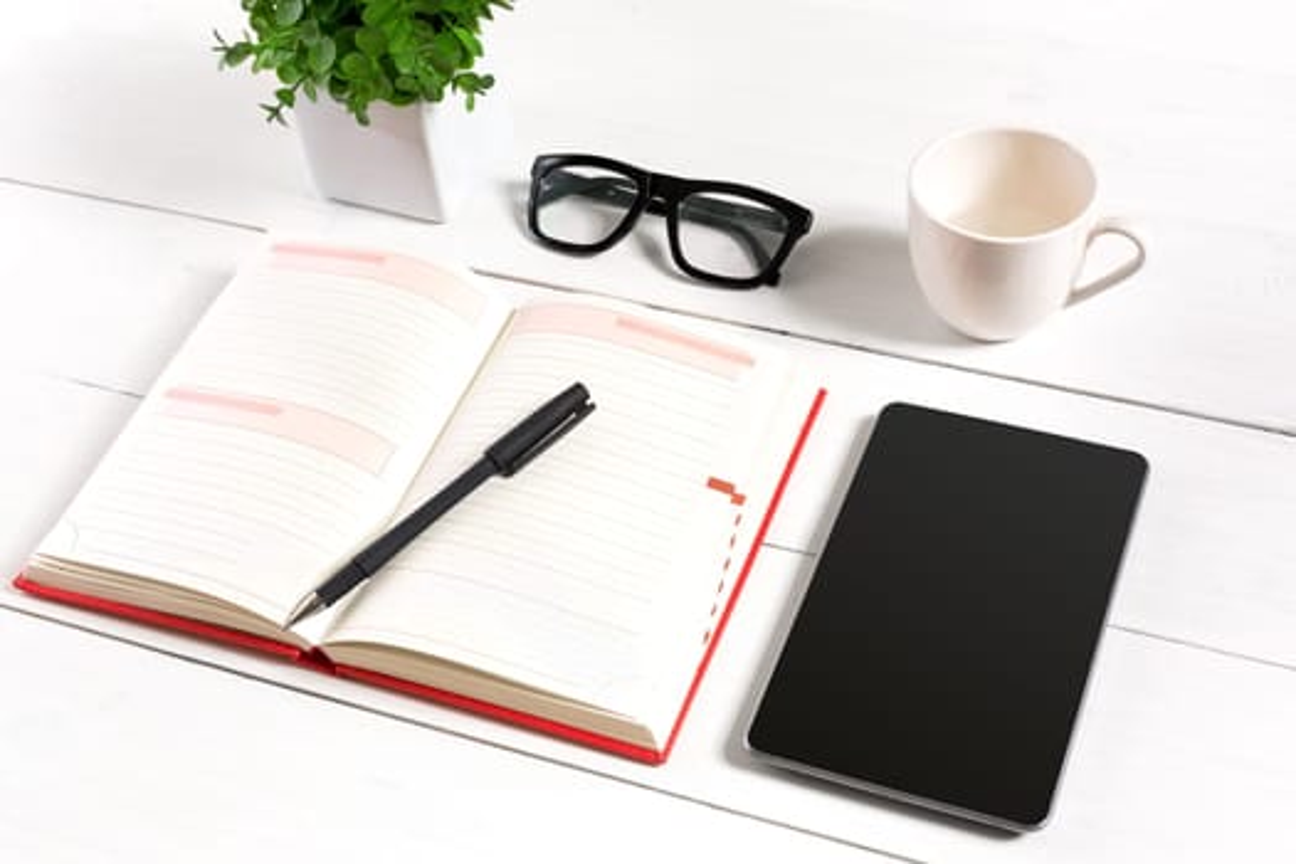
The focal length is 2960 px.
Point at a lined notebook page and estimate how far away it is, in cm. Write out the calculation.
Pixel: (282, 423)
Endpoints: (99, 566), (455, 275)
Span in the image = √((455 - 99)² + (566 - 275)²) = 460 px
Physical span ≈ 18.1 cm
Distance = focal length · physical span / span in the image = 2960 · 18.1 / 460 = 116.5 cm
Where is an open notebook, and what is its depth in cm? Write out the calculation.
Pixel: (388, 435)
Endpoints: (99, 465), (766, 517)
Span in the image = √((766 - 99)² + (517 - 465)²) = 669 px
Physical span ≈ 25.8 cm
Distance = focal length · physical span / span in the image = 2960 · 25.8 / 669 = 114.2 cm
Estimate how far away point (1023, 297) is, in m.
1.168
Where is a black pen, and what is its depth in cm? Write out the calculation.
Pixel: (455, 492)
Endpoints: (287, 625), (588, 391)
Span in the image = √((588 - 287)² + (625 - 391)²) = 381 px
Physical span ≈ 14.6 cm
Distance = focal length · physical span / span in the image = 2960 · 14.6 / 381 = 113.4 cm
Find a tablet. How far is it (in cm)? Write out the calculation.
Pixel: (951, 618)
Endpoints: (872, 791), (1045, 435)
Span in the image = √((1045 - 872)² + (791 - 435)²) = 396 px
Physical span ≈ 14.6 cm
Distance = focal length · physical span / span in the image = 2960 · 14.6 / 396 = 109.1 cm
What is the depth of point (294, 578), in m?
1.117
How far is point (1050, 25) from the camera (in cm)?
134.4
